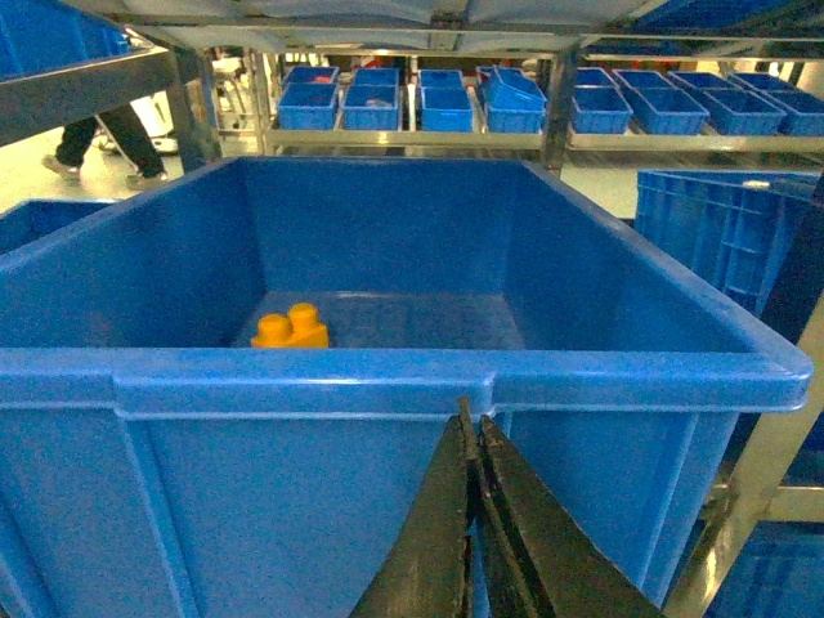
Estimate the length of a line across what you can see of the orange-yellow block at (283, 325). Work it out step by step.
Physical size ≈ 6.1 cm
Opposite edges: (259, 325), (325, 325)
Apparent size = 325 - 259 = 66 px
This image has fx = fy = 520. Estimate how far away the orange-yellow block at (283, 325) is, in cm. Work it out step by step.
Distance = focal length · physical size / apparent size = 520 · 6.1 / 66 = 48.1 cm
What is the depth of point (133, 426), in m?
0.173
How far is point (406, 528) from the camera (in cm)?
7.0
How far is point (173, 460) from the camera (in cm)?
18.4
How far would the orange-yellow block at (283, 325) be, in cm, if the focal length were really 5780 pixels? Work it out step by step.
Distance = focal length · physical size / apparent size = 5780 · 6.1 / 66 = 534.2 cm
